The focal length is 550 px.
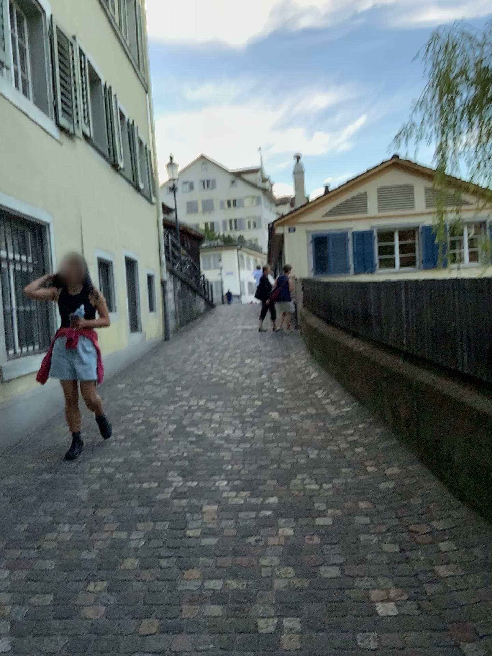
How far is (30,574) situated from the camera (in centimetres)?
272

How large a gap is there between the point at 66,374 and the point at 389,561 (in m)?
2.82

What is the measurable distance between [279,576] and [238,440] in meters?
2.20

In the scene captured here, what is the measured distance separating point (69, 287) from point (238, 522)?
2426 mm

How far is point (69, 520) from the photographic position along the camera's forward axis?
331 centimetres

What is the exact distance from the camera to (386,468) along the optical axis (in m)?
3.97

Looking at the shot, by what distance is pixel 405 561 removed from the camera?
109 inches

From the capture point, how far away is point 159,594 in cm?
252

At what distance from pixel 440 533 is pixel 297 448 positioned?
66.6 inches

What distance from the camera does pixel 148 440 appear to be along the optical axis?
4887 mm

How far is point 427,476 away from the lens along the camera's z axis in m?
3.75

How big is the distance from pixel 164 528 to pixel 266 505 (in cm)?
67

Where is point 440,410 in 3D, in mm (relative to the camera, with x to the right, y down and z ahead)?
(1236, 563, 3471)

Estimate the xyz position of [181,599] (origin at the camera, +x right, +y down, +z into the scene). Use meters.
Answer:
(-0.28, 1.26, 2.48)

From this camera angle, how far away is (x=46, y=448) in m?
4.63

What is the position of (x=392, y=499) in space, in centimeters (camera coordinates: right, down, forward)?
(93, 113, 347)

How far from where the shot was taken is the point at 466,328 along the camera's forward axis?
3303 mm
